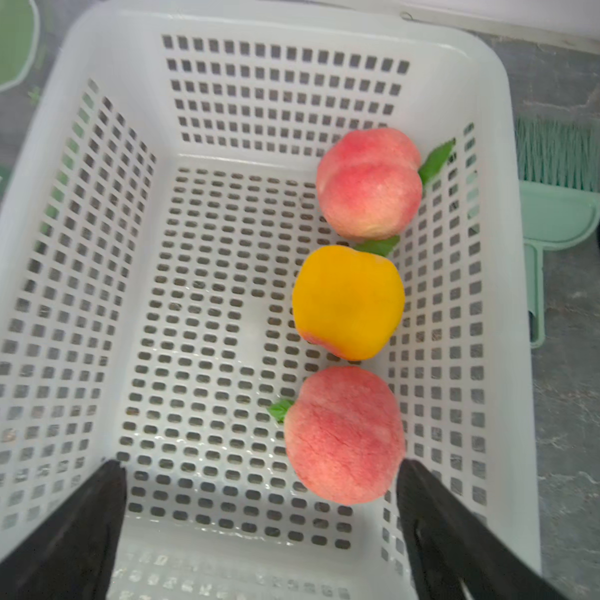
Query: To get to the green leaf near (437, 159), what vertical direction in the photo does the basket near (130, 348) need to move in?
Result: up
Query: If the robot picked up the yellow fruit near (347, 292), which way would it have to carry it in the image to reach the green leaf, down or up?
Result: up
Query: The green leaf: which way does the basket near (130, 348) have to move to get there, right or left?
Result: right
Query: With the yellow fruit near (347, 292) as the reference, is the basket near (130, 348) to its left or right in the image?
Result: left
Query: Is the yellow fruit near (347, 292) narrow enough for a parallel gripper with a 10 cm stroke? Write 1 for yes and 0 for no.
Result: 1
